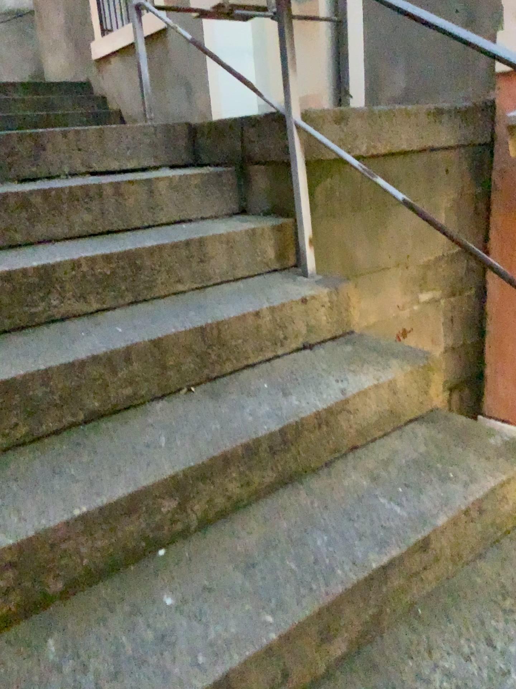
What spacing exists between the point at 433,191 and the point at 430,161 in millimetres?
119

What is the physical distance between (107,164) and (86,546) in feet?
5.11

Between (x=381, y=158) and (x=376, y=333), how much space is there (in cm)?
68

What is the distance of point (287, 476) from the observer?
4.35ft

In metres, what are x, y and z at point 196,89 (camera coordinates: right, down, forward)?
(-0.45, -1.84, 4.23)

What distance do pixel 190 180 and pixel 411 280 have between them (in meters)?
1.00

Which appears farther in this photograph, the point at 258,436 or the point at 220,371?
the point at 220,371

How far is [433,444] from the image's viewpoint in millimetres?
1483

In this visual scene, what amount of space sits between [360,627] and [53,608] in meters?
0.57

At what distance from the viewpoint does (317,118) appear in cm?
200

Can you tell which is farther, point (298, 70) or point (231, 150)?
point (298, 70)

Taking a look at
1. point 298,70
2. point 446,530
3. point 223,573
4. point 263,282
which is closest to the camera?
point 223,573

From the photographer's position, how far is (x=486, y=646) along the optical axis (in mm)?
1098

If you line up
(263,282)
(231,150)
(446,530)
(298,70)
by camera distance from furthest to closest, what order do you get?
(298,70)
(231,150)
(263,282)
(446,530)

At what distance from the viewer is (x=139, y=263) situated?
1.66 m

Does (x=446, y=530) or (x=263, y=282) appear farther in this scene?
(x=263, y=282)

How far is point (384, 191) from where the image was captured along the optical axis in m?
1.80

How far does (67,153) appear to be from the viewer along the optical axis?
2082 mm

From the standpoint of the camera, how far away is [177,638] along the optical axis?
945mm

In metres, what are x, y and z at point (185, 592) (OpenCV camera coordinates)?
(-0.13, 0.46, 1.03)

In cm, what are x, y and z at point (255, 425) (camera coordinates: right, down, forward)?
(0, 20, 129)

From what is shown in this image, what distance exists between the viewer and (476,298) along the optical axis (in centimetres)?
268

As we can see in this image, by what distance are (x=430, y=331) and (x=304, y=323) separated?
1.05 m
